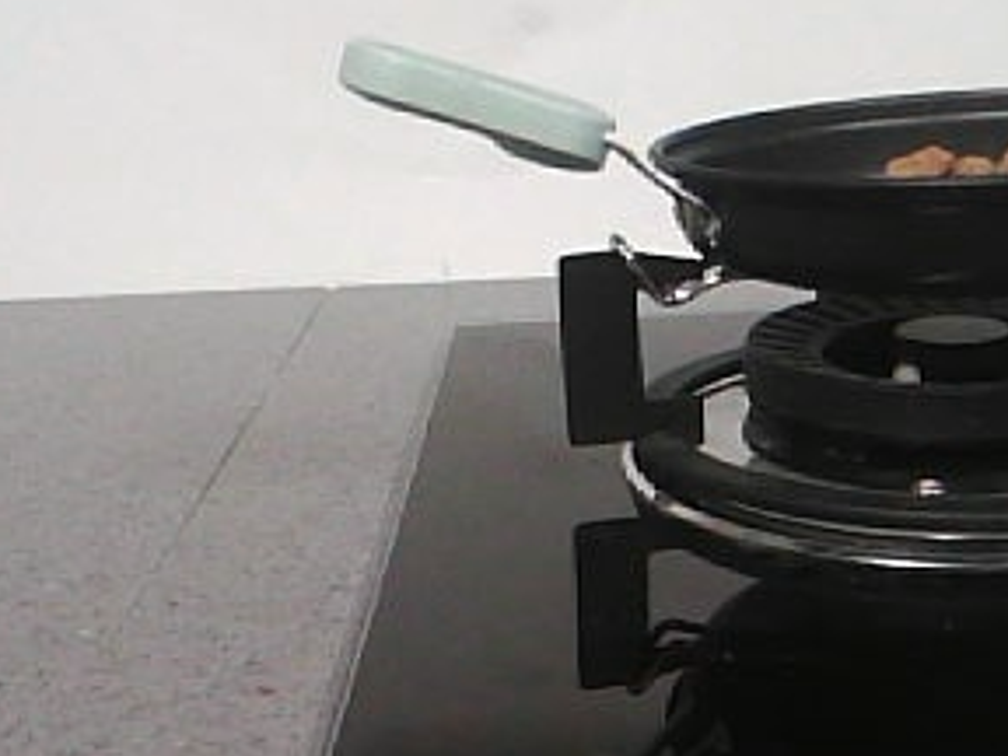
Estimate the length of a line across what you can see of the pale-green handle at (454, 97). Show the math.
Physical size ≈ 6.8 cm
Endpoints: (340, 59), (622, 153)
Apparent size = √((622 − 340)² + (153 − 59)²) = 297 px
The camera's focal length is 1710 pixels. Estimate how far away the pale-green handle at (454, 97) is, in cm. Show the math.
Depth = focal length × physical size / apparent size = 1710 × 6.8 / 297 = 39.2 cm
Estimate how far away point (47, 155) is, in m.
0.703
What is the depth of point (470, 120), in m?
0.385
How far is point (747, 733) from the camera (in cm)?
32.5
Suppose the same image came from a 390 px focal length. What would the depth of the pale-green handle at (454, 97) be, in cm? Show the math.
Depth = focal length × physical size / apparent size = 390 × 6.8 / 297 = 8.9 cm
